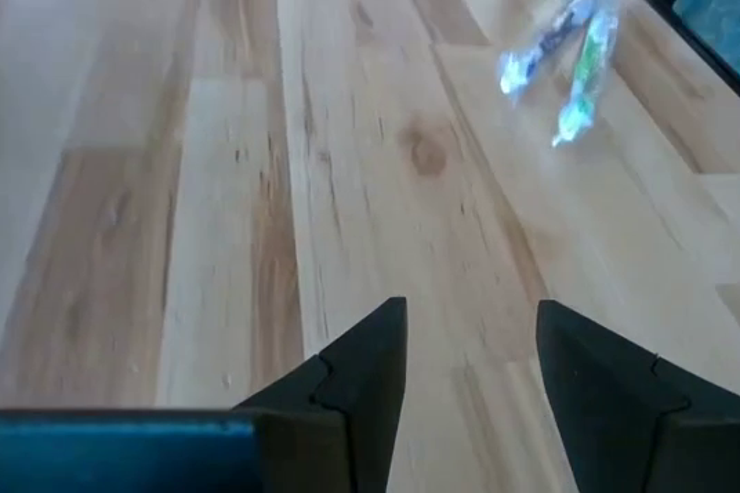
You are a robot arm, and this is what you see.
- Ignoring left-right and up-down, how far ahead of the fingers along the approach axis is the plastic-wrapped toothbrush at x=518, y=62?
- 177 millimeters
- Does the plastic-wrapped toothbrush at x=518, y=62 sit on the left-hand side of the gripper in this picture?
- no
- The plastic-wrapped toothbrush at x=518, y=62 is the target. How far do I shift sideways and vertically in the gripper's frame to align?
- 39 millimeters to the right, then 68 millimeters up
